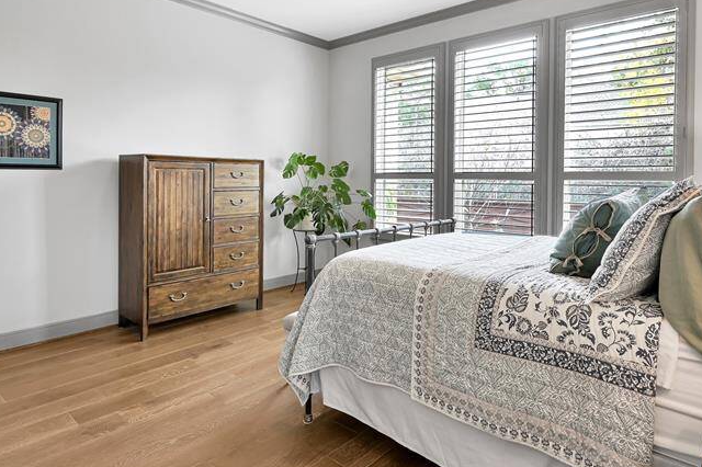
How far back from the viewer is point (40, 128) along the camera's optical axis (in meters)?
3.17

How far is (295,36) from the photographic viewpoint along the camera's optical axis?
4772mm

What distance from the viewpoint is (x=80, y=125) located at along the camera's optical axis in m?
3.37

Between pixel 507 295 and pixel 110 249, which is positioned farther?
pixel 110 249

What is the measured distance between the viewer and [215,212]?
381 cm

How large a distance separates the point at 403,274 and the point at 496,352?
1.59 ft

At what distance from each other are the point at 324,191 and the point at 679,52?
3173mm

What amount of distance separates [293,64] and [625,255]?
4.18 metres

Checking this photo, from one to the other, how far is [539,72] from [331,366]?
2867 millimetres

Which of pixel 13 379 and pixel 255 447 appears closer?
pixel 255 447

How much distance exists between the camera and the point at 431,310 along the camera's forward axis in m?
1.81

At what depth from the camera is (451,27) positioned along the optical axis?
13.5 ft

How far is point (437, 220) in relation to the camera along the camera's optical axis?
434cm

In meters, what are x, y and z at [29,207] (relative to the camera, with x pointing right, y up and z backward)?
(-2.25, 0.20, -3.21)

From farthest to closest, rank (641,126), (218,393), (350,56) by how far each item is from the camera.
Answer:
(350,56) → (641,126) → (218,393)

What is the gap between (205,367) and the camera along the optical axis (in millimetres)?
2966

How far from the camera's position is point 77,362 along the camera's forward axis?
3040 mm

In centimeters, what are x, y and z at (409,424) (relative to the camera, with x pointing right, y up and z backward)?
(24, -77, -197)

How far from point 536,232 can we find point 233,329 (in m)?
2.55

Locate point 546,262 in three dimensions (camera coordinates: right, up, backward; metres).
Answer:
(0.86, -0.12, -2.02)

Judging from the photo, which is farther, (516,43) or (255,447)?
(516,43)

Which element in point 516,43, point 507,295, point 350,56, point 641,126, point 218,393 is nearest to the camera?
point 507,295

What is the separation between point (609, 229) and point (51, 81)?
3617 millimetres
